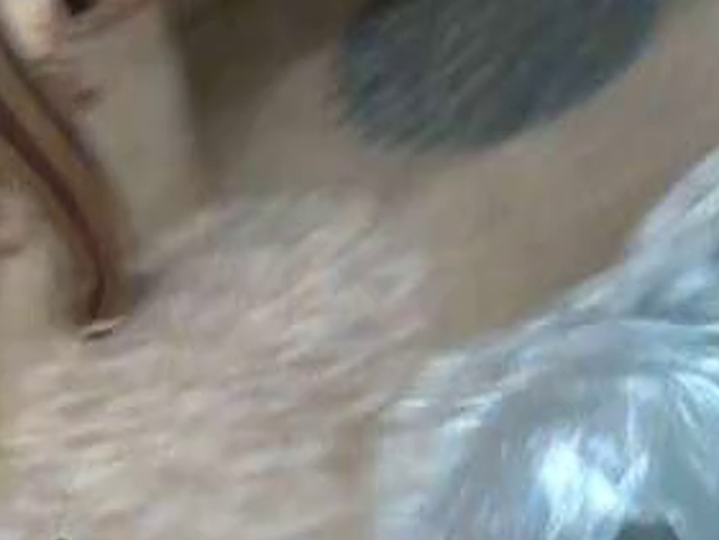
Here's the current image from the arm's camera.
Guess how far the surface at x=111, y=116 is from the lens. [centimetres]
around 114.3 cm
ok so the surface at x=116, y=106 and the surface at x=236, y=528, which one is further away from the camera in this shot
the surface at x=116, y=106
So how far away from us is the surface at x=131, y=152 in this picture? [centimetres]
around 107.4 cm
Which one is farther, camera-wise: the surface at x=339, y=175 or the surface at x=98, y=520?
the surface at x=339, y=175
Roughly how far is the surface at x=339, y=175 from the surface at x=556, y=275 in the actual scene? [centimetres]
around 26.7 cm
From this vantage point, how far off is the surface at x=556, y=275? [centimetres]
around 73.5 cm
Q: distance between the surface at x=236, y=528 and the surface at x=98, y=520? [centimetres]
around 14.6 cm
